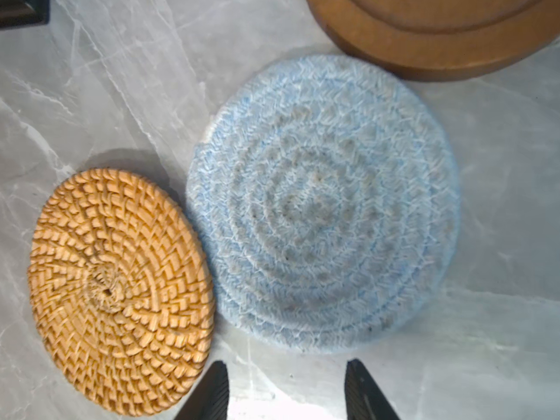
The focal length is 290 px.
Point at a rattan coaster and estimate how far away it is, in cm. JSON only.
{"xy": [118, 274], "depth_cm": 13.3}
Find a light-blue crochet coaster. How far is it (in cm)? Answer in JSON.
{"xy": [323, 196], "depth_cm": 11.4}
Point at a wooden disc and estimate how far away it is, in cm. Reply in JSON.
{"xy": [444, 17], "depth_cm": 9.3}
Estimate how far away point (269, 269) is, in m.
0.12
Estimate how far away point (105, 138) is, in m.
0.14
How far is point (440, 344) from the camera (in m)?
0.11
